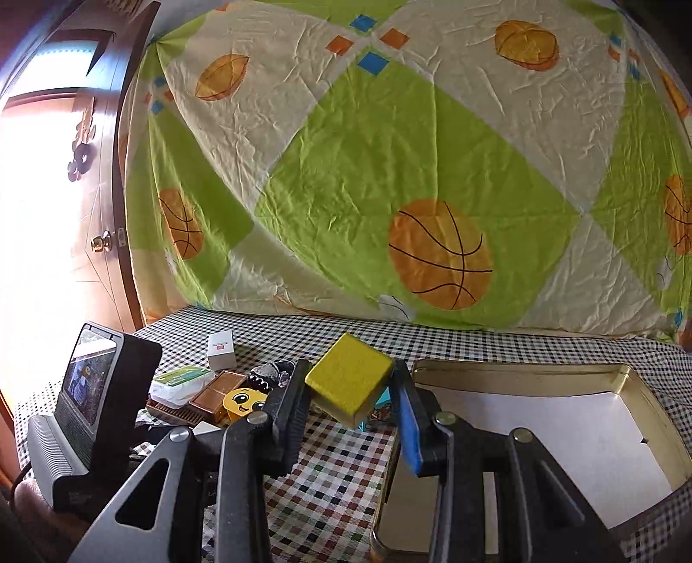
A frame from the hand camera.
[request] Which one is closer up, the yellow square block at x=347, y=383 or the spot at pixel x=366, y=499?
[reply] yellow square block at x=347, y=383
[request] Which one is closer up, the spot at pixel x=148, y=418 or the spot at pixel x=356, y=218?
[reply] spot at pixel x=148, y=418
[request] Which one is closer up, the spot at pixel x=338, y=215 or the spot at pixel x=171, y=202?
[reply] spot at pixel x=338, y=215
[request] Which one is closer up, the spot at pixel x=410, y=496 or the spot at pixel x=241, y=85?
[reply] spot at pixel x=410, y=496
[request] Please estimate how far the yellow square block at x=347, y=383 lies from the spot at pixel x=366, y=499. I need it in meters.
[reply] 0.139
